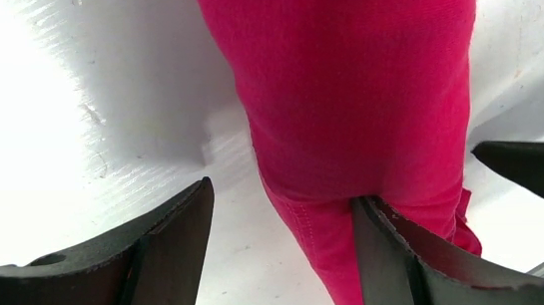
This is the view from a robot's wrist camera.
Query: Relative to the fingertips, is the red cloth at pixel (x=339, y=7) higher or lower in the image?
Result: higher
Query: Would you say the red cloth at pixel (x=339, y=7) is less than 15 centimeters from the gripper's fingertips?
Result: yep
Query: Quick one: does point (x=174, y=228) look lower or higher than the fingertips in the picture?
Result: lower
